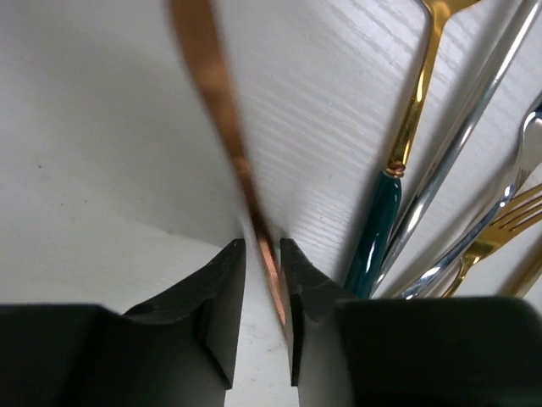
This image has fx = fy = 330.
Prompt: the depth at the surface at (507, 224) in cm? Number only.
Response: 14.9

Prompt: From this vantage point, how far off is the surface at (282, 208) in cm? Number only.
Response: 14.0

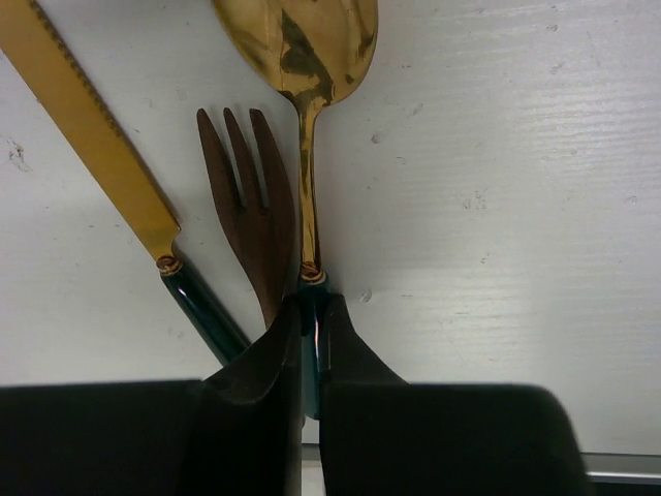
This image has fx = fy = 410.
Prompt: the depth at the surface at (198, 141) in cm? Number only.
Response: 11.5

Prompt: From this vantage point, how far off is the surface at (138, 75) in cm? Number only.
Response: 10.5

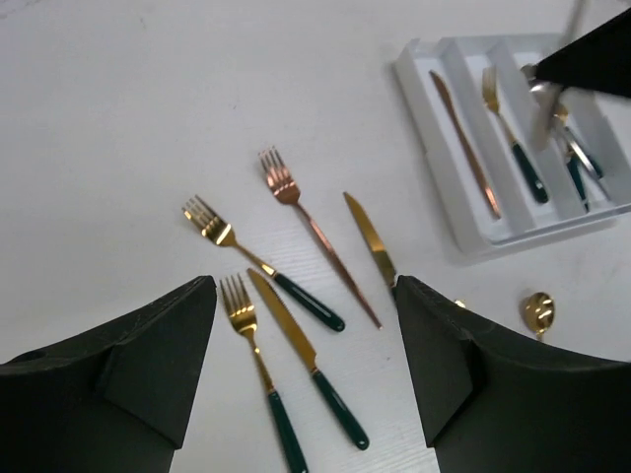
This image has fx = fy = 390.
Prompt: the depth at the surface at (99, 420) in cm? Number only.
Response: 7.2

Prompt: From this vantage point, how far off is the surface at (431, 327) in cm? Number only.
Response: 10.5

